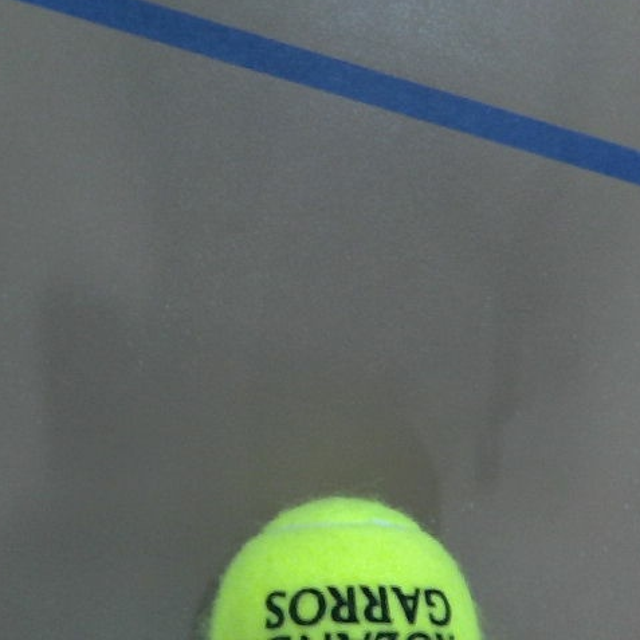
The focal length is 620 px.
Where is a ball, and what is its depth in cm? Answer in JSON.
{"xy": [341, 566], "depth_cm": 14.4}
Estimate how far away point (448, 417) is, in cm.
19.7
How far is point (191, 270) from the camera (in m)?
0.188
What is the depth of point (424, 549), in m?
0.156
